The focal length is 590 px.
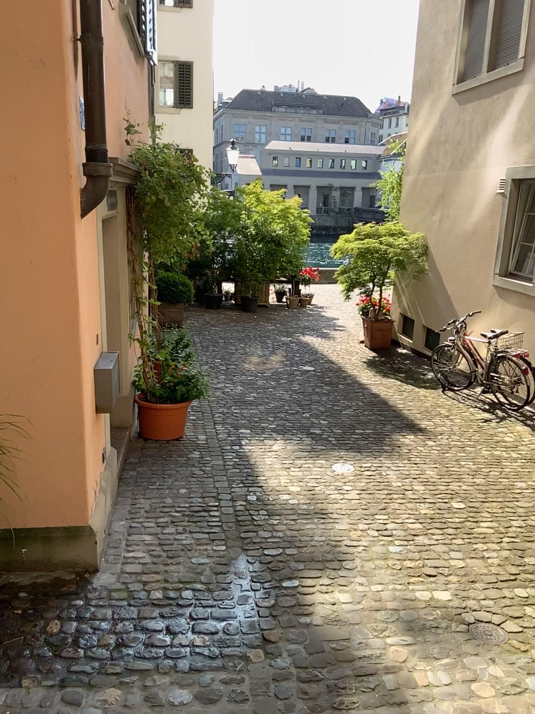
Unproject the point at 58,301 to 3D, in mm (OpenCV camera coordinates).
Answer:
(-1041, -266, 2941)

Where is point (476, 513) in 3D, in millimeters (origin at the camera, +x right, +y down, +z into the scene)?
(1496, 1138, 4273)

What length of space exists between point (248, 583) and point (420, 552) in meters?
1.14

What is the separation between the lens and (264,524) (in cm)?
398

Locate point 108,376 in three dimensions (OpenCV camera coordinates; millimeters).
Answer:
(-1044, 141, 3875)

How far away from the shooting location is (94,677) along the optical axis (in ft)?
8.44

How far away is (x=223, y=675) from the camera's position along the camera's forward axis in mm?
2629

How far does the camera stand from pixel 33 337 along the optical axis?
2992 millimetres

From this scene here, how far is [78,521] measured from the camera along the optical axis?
3.34 m

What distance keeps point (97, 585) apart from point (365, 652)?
4.71 feet

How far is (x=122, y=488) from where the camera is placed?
4.40m

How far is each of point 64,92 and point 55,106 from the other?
7cm

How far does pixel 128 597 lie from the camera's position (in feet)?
10.3

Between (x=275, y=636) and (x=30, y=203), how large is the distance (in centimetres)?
240

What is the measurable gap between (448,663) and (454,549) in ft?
3.63

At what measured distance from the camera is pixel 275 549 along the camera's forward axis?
3.68 m

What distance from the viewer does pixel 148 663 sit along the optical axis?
2670 mm

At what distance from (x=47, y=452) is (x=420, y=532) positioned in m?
2.43
